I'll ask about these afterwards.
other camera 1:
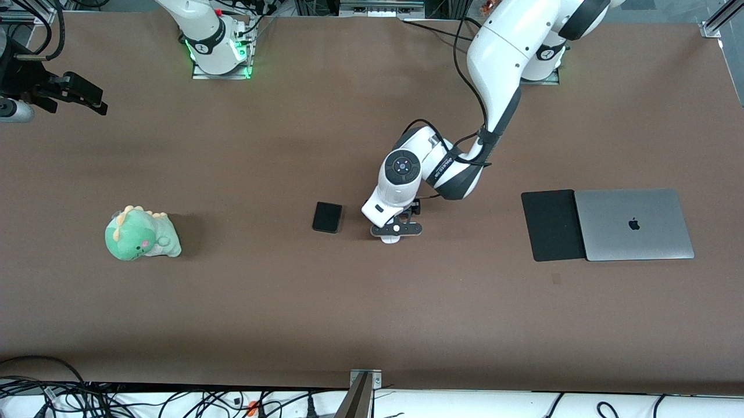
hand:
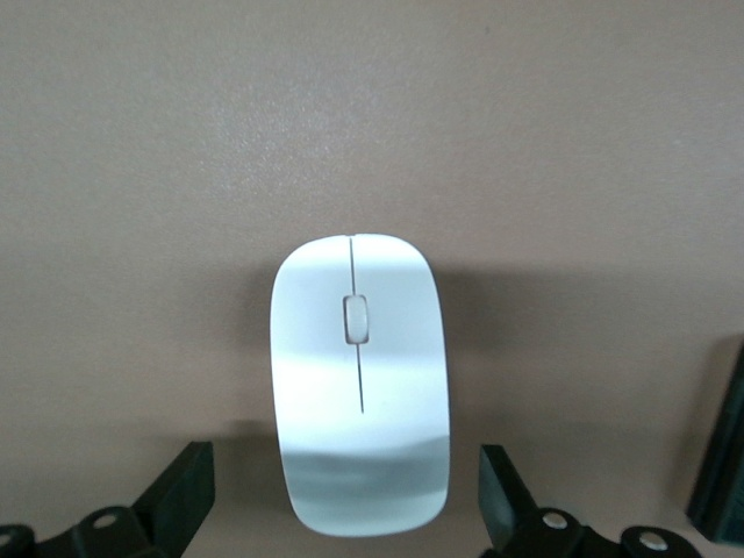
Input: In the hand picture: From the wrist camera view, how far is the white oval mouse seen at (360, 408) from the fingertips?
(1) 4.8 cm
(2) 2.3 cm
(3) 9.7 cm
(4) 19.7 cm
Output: 2
